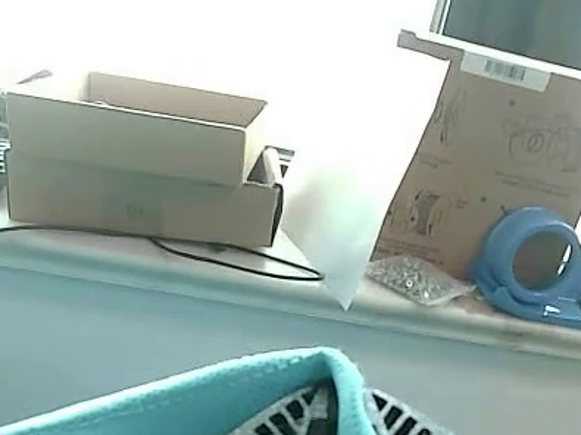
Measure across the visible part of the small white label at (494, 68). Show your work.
Physical size ≈ 7.8 cm
Edge pixels: (463, 61), (547, 82)
Size in the image = √((547 − 463)² + (82 − 61)²) = 87 px
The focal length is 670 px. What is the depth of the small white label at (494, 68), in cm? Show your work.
Depth = focal length × physical size / size in the image = 670 × 7.8 / 87 = 60.1 cm
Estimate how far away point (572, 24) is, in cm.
83.9
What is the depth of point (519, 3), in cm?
82.7
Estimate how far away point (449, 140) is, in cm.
60.6
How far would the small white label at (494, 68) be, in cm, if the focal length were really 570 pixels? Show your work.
Depth = focal length × physical size / size in the image = 570 × 7.8 / 87 = 51.1 cm
